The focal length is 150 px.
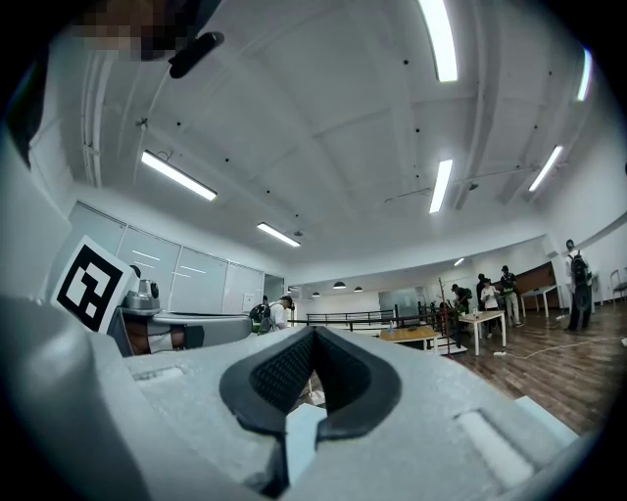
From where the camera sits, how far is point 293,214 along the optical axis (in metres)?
3.61

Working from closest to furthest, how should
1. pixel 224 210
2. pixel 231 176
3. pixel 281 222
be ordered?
pixel 231 176 < pixel 224 210 < pixel 281 222

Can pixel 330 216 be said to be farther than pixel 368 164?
Yes

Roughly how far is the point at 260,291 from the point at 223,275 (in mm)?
1034

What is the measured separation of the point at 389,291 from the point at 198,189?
7.65 m

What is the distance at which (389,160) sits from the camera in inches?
84.83

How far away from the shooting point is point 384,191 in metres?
2.83

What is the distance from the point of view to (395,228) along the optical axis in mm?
3573

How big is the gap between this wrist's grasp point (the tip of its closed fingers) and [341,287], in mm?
5398

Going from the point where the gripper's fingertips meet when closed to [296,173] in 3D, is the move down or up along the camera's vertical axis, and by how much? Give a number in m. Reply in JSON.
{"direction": "up", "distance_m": 1.485}

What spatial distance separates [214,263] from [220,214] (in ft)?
3.73

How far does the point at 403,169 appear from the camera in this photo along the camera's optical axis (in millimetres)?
2271

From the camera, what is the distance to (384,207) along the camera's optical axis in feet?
10.88

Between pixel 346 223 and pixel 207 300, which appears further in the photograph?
pixel 346 223

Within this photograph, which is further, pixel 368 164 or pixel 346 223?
pixel 346 223

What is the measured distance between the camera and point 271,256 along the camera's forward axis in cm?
414.6

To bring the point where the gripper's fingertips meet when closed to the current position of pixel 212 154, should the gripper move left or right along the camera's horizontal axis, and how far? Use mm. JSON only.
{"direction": "left", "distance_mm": 1756}

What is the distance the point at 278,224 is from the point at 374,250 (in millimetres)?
2609

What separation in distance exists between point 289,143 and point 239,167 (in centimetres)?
102.1

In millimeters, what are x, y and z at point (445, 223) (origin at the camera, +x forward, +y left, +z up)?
(2951, -3163, 708)

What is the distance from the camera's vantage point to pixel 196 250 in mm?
2341

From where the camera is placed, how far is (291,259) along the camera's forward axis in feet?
15.98

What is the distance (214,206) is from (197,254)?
3.766 ft

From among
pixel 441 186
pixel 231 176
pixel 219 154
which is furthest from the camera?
pixel 231 176

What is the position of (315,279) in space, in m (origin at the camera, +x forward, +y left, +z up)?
(4.227, 0.046, -0.795)

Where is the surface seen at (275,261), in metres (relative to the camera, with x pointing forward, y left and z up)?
(4.228, 1.226, -0.286)

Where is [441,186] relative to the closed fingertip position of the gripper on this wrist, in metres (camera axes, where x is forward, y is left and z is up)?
(1.477, -1.717, 0.963)
